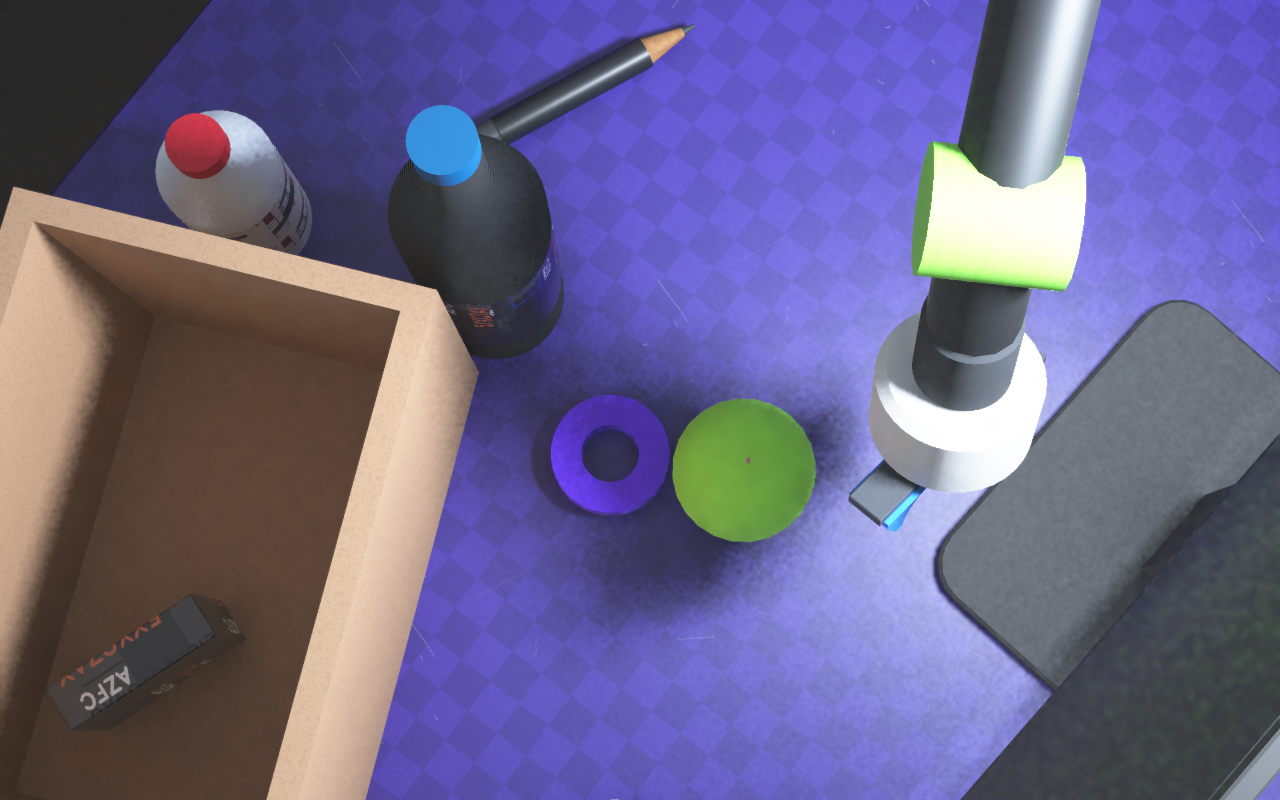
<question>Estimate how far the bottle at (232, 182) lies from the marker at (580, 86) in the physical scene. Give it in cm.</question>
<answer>22.2</answer>
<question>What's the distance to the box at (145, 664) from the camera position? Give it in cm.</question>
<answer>97.1</answer>
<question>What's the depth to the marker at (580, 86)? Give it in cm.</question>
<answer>107.8</answer>
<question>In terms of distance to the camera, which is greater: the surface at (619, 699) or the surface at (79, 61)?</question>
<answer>surface at (79, 61)</answer>
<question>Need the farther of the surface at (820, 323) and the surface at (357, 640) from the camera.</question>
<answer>surface at (820, 323)</answer>
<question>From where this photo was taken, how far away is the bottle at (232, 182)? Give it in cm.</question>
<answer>95.8</answer>
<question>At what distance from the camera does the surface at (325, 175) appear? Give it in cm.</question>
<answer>109.0</answer>
